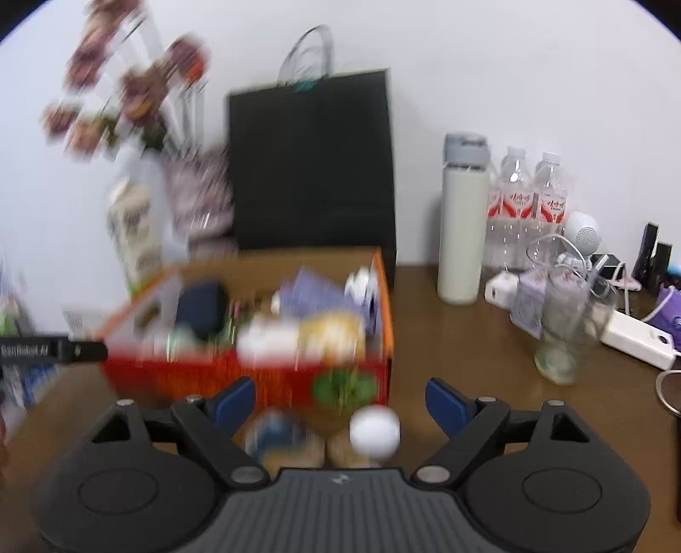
Query: Camera distance of the spot at (374, 338)?
A. 41.9 cm
B. 62.3 cm
C. 28.2 cm
D. 19.0 cm
Result: C
Query: quick q: the spot at (321, 323) farther from cam than the spot at (585, 172)?
A. Yes
B. No
Result: B
Query: How far away does the spot at (102, 400) sit from the point where this was shot?
A. 28.9 cm
B. 63.0 cm
Result: A
Query: Quick one: how much further out is the spot at (533, 374) than the spot at (492, 437)?
A. 4.3 cm
B. 7.4 cm
C. 22.2 cm
D. 12.8 cm
Result: C
Query: Please give distance of the spot at (533, 374) from the spot at (492, 437).
A. 45.7 cm
B. 28.1 cm
Result: B
Query: From the spot at (565, 245), how far is the spot at (585, 172)?
A. 24.5 cm
B. 15.2 cm
Result: B
Query: How far away does the spot at (565, 245) sit from the point where this was shot?
A. 88.5 cm
B. 43.3 cm
Result: B
